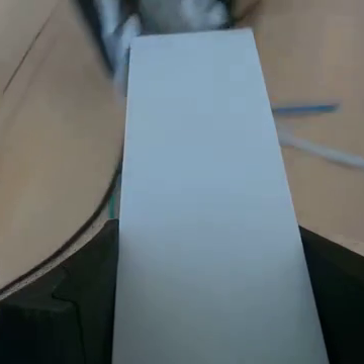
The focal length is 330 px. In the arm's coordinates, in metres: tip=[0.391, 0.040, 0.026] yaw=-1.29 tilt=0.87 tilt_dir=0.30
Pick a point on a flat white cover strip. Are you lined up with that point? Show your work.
Flat white cover strip: at (205, 192)
Where the gripper would land, going straight down: (211, 238)
Offset right in the picture: about -0.003 m
Offset up in the picture: about 0.007 m
Picture right, in the arm's axes = (cos(yaw), sin(yaw)) = (cos(-1.29), sin(-1.29)) = (0.277, -0.961)
Picture up, in the arm's axes = (-sin(yaw), cos(yaw)) = (0.961, 0.277)
Move = offset right * picture right + offset up * picture up = -0.003 * (0.277, -0.961) + 0.007 * (0.961, 0.277) = (0.006, 0.005) m
Target = tip + move = (0.391, 0.040) + (0.006, 0.005) = (0.397, 0.045) m
Length of the move = sqrt(0.006^2 + 0.005^2) = 0.008 m
Lined up (within 0.02 m)? 0.008 < 0.02, so yes
